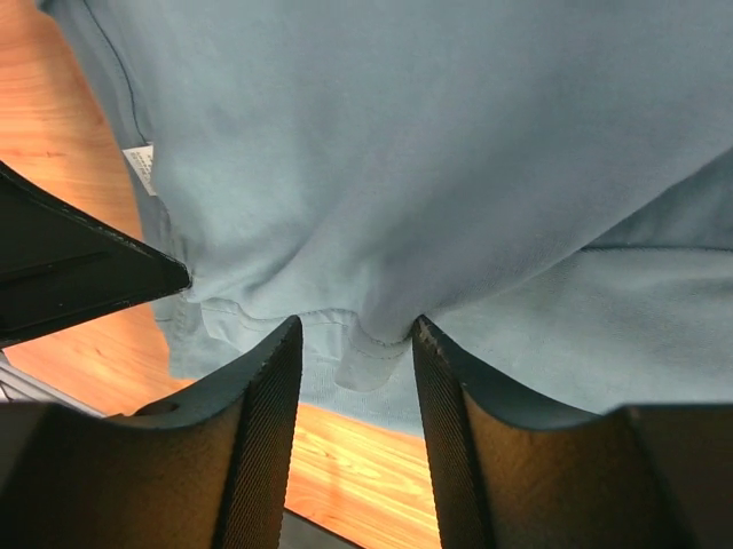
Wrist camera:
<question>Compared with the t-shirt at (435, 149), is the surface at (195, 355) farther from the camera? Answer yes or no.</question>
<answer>yes</answer>
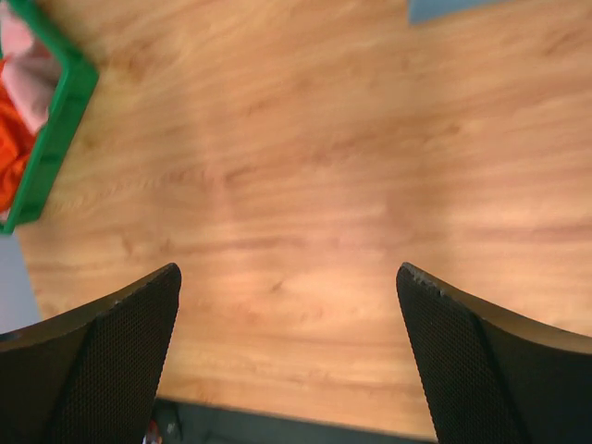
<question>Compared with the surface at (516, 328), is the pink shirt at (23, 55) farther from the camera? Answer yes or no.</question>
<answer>yes</answer>
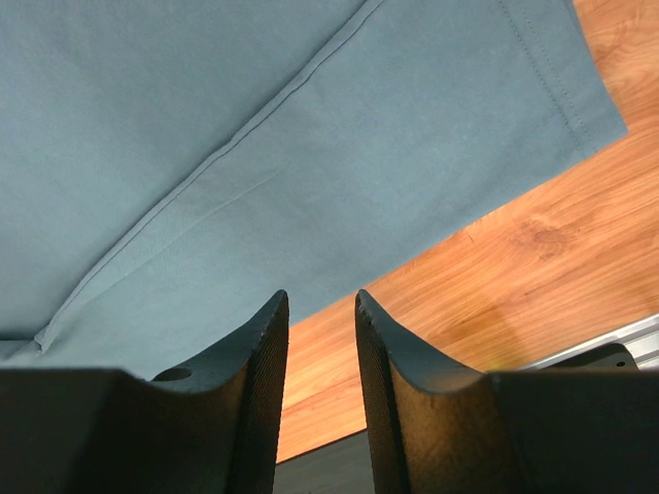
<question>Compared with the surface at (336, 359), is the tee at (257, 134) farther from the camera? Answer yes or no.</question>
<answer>no</answer>
